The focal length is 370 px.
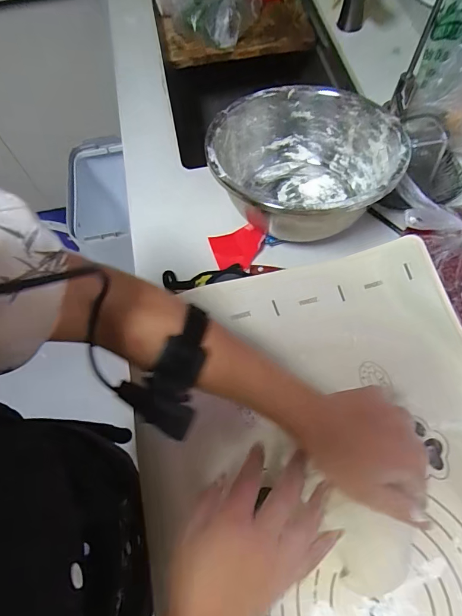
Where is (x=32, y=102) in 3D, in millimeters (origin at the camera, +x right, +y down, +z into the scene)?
(-585, -606, 1100)

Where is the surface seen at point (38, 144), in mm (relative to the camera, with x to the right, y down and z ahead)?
(-627, -533, 1212)

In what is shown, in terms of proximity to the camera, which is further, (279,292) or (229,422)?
(279,292)

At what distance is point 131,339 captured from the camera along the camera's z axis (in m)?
0.31

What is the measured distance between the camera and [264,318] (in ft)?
1.58

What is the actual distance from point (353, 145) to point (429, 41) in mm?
170

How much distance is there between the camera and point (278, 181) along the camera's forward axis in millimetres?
594

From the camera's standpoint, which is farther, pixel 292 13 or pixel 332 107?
pixel 292 13

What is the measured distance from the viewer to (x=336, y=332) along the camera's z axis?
48.6 centimetres

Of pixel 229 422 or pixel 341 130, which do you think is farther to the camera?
pixel 341 130

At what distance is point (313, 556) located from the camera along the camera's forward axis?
11.68 inches

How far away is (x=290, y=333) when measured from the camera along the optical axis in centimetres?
48.1

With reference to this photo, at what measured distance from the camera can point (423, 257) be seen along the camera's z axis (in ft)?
1.58

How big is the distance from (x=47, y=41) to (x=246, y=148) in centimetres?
75.5

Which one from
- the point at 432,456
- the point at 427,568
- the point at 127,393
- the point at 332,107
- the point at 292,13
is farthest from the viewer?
the point at 292,13

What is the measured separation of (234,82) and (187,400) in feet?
2.74

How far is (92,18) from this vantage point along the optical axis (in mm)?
897

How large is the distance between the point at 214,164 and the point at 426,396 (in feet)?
1.27

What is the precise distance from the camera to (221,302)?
478 millimetres

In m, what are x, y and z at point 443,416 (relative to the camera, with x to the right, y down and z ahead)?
(0.251, 0.128, 0.441)

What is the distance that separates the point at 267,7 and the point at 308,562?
42.38 inches

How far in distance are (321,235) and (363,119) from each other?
18.5 centimetres

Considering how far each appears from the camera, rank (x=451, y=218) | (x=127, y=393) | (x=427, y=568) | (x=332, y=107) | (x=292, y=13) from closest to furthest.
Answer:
(x=127, y=393), (x=427, y=568), (x=451, y=218), (x=332, y=107), (x=292, y=13)
